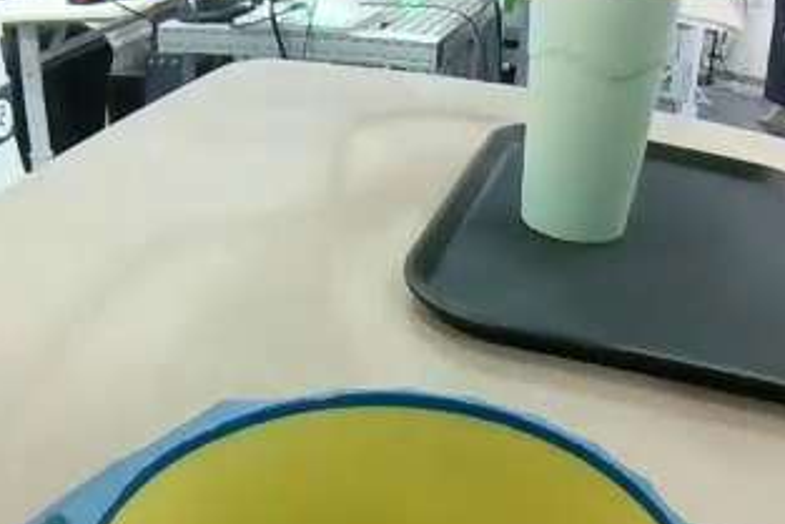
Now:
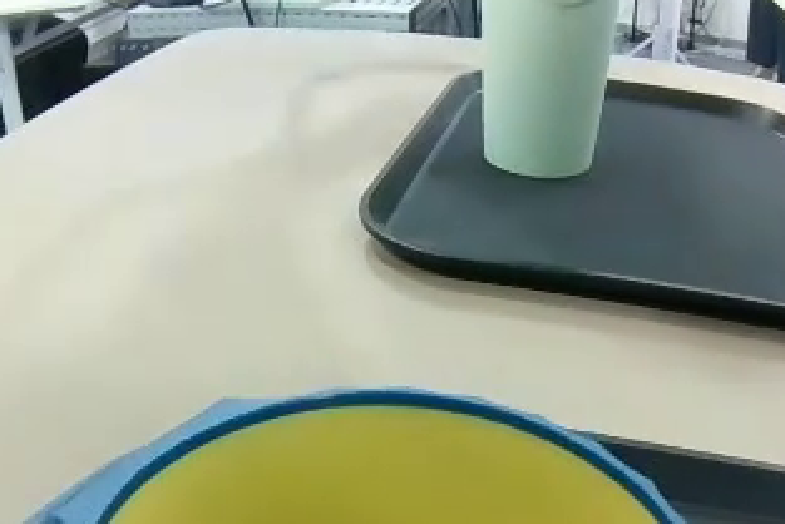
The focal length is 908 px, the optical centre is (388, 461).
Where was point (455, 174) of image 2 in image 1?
[492, 233]
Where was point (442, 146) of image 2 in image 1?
[480, 202]
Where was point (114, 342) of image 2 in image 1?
[166, 391]
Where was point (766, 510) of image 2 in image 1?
out of view
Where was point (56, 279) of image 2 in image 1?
[106, 321]
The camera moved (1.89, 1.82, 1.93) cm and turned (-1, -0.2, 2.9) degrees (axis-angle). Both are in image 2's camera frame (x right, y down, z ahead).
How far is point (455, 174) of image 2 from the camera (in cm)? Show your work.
Same point in image 1: (492, 233)
Lens distortion: too large to triangulate
Depth: about 51.0 cm
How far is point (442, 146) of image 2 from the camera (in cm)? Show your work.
Same point in image 1: (480, 202)
Lens distortion: too large to triangulate
Depth: about 54.8 cm
